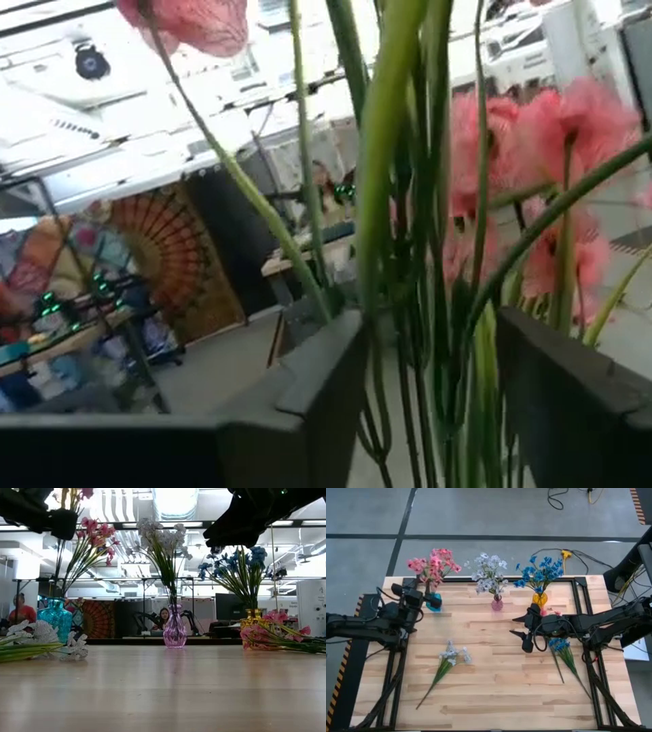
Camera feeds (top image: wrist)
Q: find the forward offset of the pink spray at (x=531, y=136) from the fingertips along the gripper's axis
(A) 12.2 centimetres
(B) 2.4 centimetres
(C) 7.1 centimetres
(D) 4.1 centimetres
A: (D) 4.1 centimetres
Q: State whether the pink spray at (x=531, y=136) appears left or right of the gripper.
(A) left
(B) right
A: (B) right
